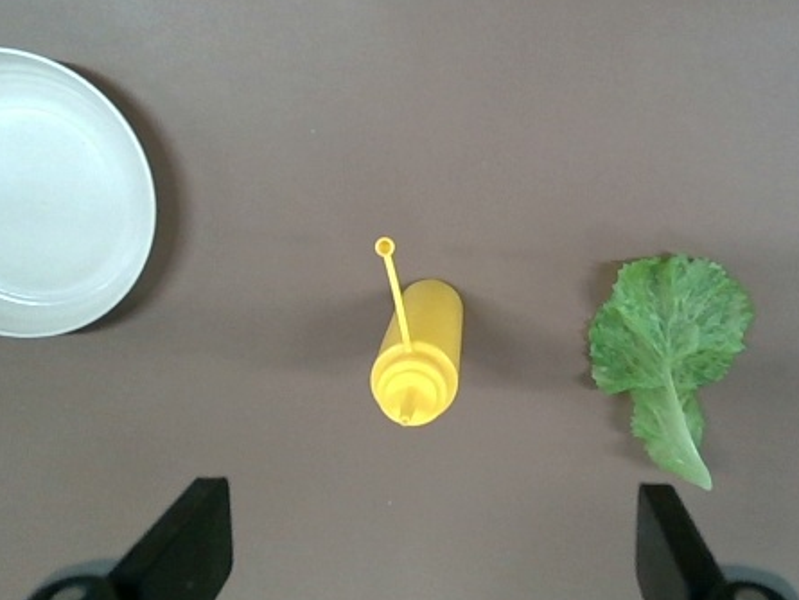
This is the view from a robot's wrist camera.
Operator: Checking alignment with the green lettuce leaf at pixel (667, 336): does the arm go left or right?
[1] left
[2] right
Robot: 2
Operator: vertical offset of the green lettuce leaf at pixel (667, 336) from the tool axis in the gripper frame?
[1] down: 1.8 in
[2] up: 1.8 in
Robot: 1
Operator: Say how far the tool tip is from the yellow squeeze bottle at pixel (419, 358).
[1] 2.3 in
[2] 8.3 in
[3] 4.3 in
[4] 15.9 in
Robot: 2
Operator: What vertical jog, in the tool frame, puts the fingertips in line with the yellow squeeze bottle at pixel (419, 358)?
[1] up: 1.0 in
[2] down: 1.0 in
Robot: 2
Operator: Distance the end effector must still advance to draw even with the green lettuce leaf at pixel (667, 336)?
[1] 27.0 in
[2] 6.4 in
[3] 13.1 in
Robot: 3
